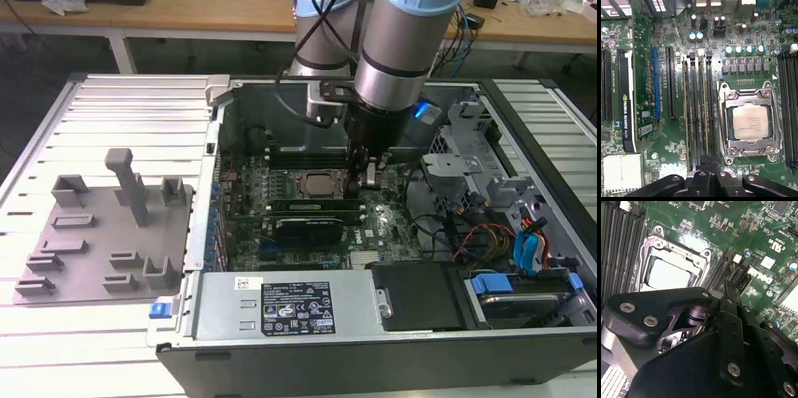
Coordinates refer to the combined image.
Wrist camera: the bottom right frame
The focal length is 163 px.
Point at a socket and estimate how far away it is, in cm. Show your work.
Location: (674, 271)
Edge pixels: (641, 258), (709, 267)
Span in pixels = √((709 - 641)² + (267 - 258)²) = 69 px
Physical span ≈ 7.9 cm
Distance from the camera = focal length · physical span / span in pixels = 163 · 7.9 / 69 = 18.7 cm
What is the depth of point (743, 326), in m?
0.115
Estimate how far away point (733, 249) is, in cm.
17.9
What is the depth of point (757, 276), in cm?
19.5
